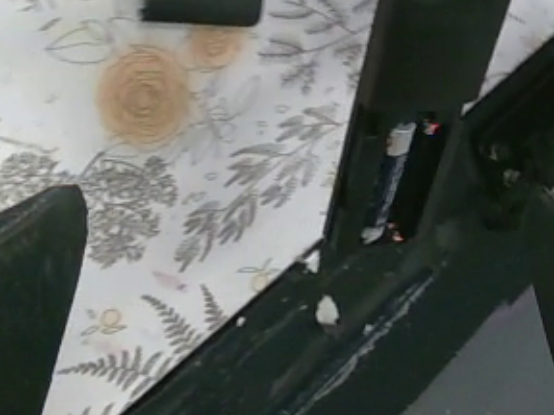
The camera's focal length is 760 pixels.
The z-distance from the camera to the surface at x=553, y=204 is 13.4 cm.
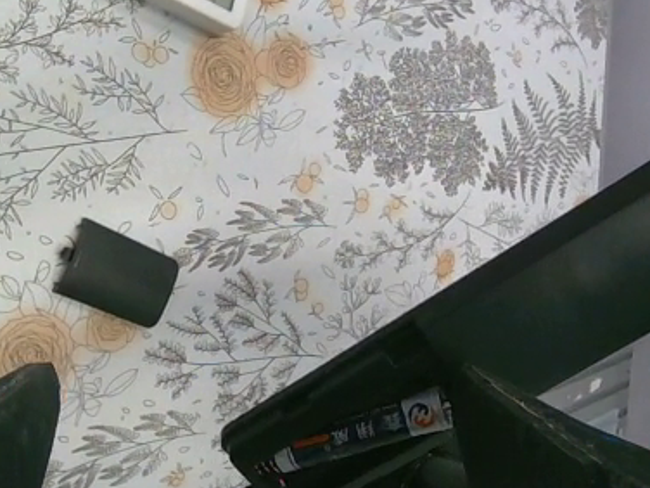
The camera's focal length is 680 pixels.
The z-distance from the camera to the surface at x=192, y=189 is 35.1 cm.
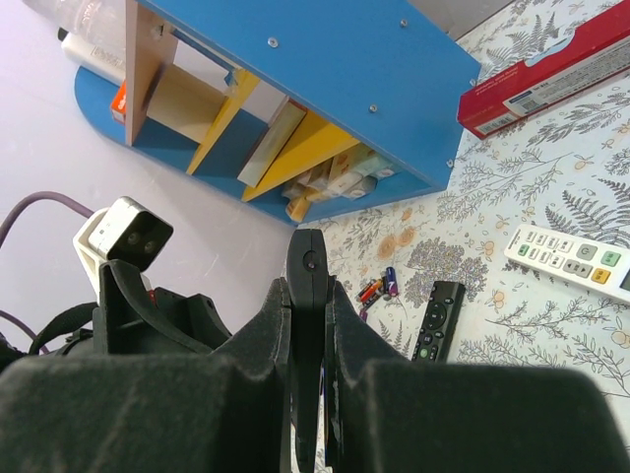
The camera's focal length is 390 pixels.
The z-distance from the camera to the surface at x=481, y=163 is 45.9 cm.
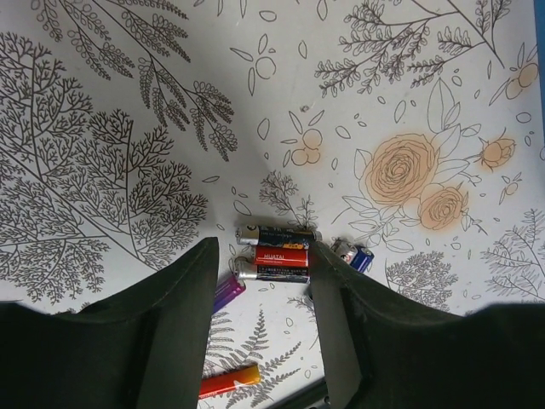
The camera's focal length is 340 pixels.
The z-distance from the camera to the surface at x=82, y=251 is 15.1 cm.
